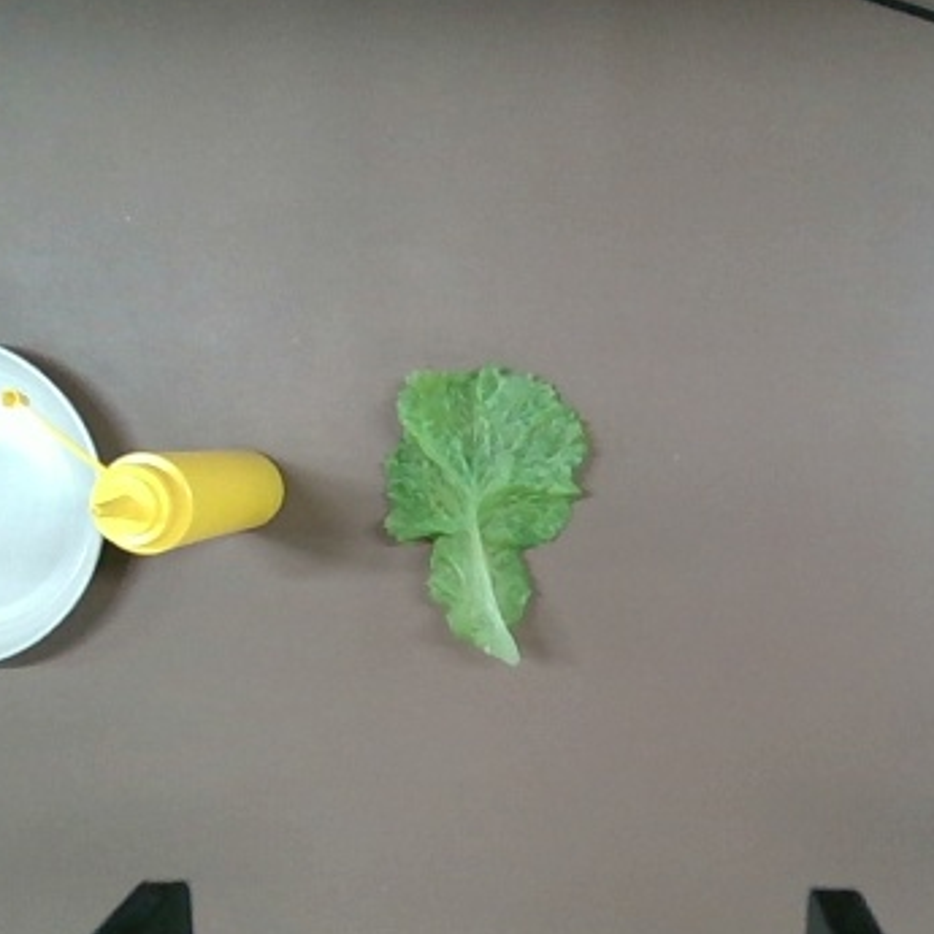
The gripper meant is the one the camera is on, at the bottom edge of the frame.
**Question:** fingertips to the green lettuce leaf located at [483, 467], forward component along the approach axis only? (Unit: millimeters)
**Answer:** 444 mm.

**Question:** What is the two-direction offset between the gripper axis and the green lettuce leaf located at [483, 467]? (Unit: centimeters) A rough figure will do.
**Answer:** Left by 4 cm / up by 5 cm.

